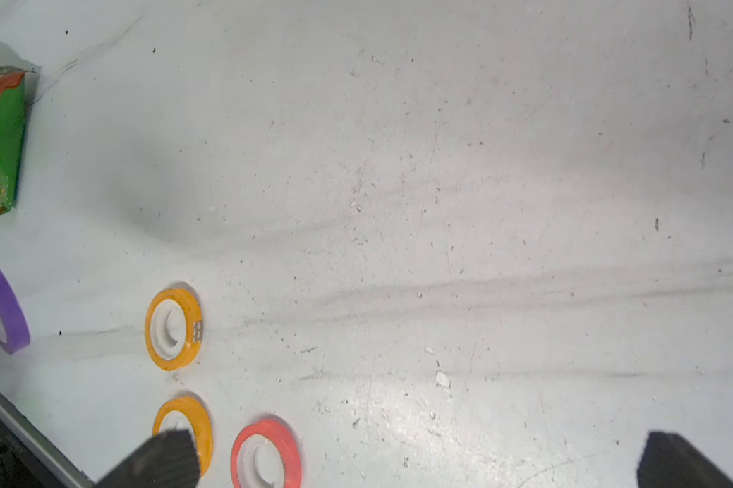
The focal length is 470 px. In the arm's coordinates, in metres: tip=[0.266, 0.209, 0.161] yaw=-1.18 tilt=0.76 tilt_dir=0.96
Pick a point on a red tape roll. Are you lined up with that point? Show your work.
Red tape roll: at (268, 428)
Where the gripper would land if lowered straight down: (562, 351)
Error right in the picture ~ -0.183 m
Error up in the picture ~ -0.059 m
Picture right, in the arm's axes = (cos(yaw), sin(yaw)) = (cos(-1.18), sin(-1.18)) = (0.381, -0.925)
Picture up, in the arm's axes = (-sin(yaw), cos(yaw)) = (0.925, 0.381)
Move = error right * picture right + error up * picture up = -0.183 * (0.381, -0.925) + (-0.059) * (0.925, 0.381) = (-0.124, 0.147) m
New position = tip + move = (0.266, 0.209) + (-0.124, 0.147) = (0.142, 0.356) m
Length of the move = sqrt((-0.124)**2 + 0.147**2) = 0.192 m
Lined up (within 0.02 m)? 0.192 >= 0.02, so no
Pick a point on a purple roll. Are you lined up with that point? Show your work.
Purple roll: at (9, 331)
Where the gripper would land if lowered straight down: (562, 351)
Error right in the picture ~ -0.247 m
Error up in the picture ~ 0.004 m
Picture right, in the arm's axes = (cos(yaw), sin(yaw)) = (cos(-1.18), sin(-1.18)) = (0.381, -0.925)
Picture up, in the arm's axes = (-sin(yaw), cos(yaw)) = (0.925, 0.381)
Move = error right * picture right + error up * picture up = -0.247 * (0.381, -0.925) + 0.004 * (0.925, 0.381) = (-0.090, 0.230) m
New position = tip + move = (0.266, 0.209) + (-0.090, 0.230) = (0.176, 0.439) m
Length of the move = sqrt((-0.090)**2 + 0.230**2) = 0.247 m
Lined up (within 0.02 m)? 0.247 >= 0.02, so no
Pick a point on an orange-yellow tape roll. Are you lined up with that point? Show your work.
Orange-yellow tape roll: at (169, 360)
Where the gripper would land if lowered straight down: (562, 351)
Error right in the picture ~ -0.281 m
Error up in the picture ~ -0.028 m
Picture right, in the arm's axes = (cos(yaw), sin(yaw)) = (cos(-1.18), sin(-1.18)) = (0.381, -0.925)
Picture up, in the arm's axes = (-sin(yaw), cos(yaw)) = (0.925, 0.381)
Move = error right * picture right + error up * picture up = -0.281 * (0.381, -0.925) + (-0.028) * (0.925, 0.381) = (-0.133, 0.249) m
New position = tip + move = (0.266, 0.209) + (-0.133, 0.249) = (0.133, 0.458) m
Length of the move = sqrt((-0.133)**2 + 0.249**2) = 0.282 m
Lined up (within 0.02 m)? 0.282 >= 0.02, so no
